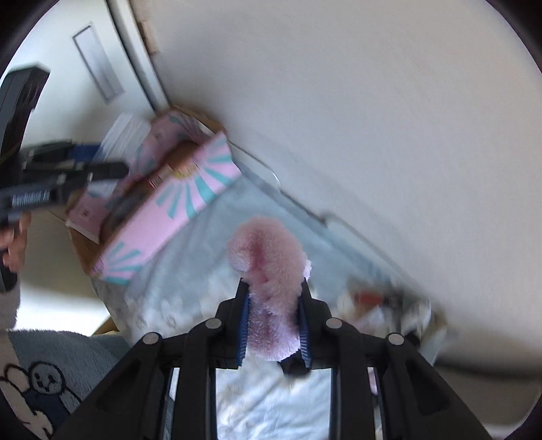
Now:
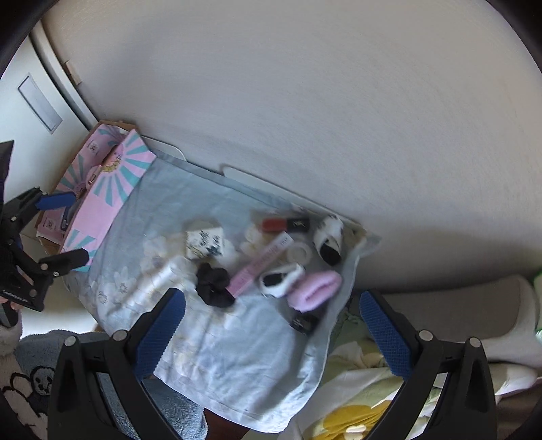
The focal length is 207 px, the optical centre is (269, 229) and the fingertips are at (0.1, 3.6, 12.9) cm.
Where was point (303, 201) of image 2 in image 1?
[402, 280]
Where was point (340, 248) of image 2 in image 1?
[422, 335]
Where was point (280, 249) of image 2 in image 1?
[370, 328]
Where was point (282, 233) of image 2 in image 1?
[375, 308]
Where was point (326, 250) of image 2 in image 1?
[411, 337]
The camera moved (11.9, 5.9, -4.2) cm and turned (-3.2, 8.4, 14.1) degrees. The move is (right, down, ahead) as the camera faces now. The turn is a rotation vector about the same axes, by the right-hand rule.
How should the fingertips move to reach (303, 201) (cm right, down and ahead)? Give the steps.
Same point in image 1: (402, 280)
Lens distortion: too large to triangulate
Estimated depth ≈ 33.3 cm
Right of the camera ≈ 5.7 cm
Down from the camera ≈ -4.4 cm
From the fingertips = (right, down, depth) - fingertips = (5.7, -4.4, 33.3) - (0.1, 3.6, 12.9) = (5.6, -8.0, 20.4) cm
Between the fingers? no
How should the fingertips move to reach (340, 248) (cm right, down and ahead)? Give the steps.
Same point in image 1: (422, 335)
Lens distortion: too large to triangulate
Estimated depth ≈ 28.2 cm
Right of the camera ≈ 10.2 cm
Down from the camera ≈ 2.7 cm
From the fingertips = (right, down, depth) - fingertips = (10.2, 2.7, 28.2) - (0.1, 3.6, 12.9) = (10.1, -0.9, 15.3) cm
Between the fingers? no
